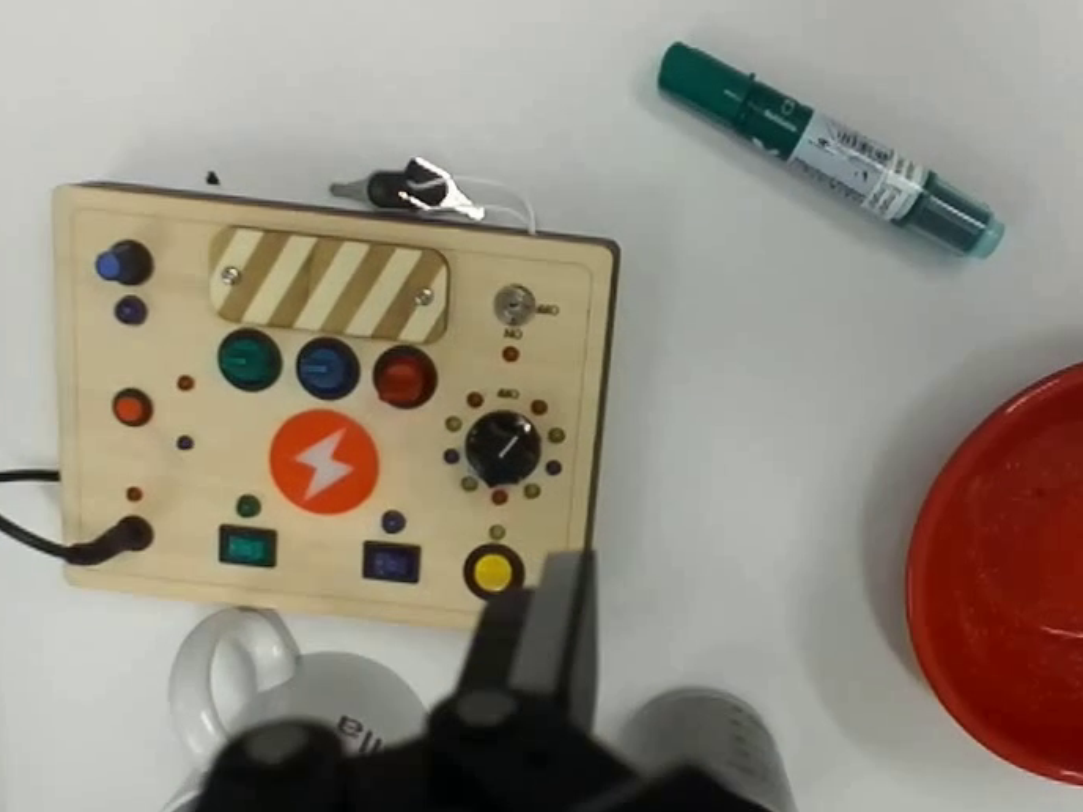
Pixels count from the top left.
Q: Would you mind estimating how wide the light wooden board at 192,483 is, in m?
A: The real width of the light wooden board at 192,483 is roughly 0.194 m.
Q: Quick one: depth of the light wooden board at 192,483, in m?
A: The z-distance from the camera to the light wooden board at 192,483 is 0.422 m.
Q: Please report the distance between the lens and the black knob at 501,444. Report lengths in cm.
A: The black knob at 501,444 is at a depth of 40.6 cm.
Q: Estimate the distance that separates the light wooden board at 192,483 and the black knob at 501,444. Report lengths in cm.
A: The direct distance between the light wooden board at 192,483 and the black knob at 501,444 works out to 11.7 cm.
